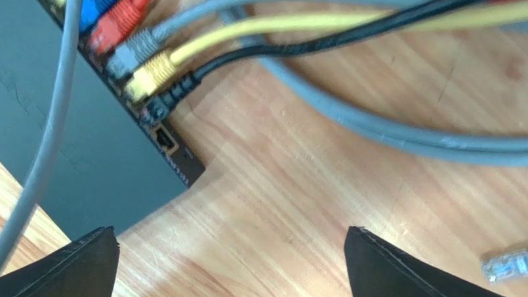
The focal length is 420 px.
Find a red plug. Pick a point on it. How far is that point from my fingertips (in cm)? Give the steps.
Where the fingertips would meet: pixel (230, 238), depth ≈ 14.9 cm
Red plug: pixel (121, 19), depth ≈ 19.9 cm
Ahead = object depth − fingertip depth = 19.9 − 14.9 = 5.0 cm
Right of the fingertips ≈ -5.1 cm
Down from the fingertips ≈ -9.8 cm
Straight-line distance = √(ahead² + right² + down²) = √(5.0² + (-5.1)² + (-9.8)²) = 12.1 cm
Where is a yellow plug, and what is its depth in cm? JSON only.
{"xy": [150, 77], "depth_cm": 20.8}
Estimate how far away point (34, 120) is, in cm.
23.4
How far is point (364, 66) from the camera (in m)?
0.195
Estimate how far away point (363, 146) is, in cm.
21.2
